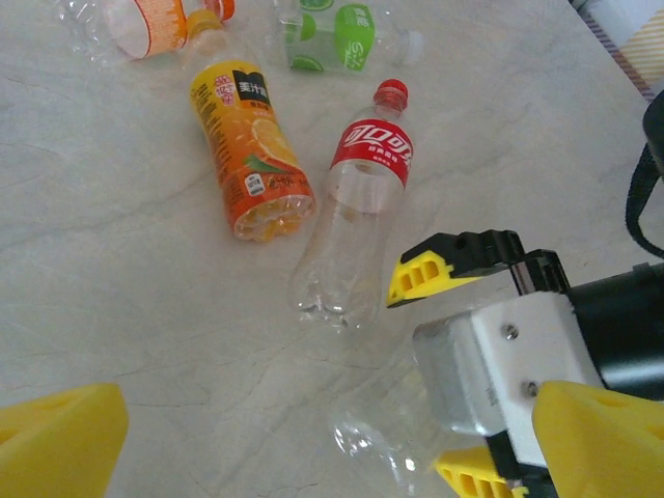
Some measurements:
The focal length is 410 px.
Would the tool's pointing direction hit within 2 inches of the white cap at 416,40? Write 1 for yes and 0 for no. 0
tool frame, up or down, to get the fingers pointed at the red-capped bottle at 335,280 down
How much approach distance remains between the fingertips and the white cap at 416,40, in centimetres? 40.3
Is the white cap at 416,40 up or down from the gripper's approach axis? up
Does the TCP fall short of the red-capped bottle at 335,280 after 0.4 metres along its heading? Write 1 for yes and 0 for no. 0
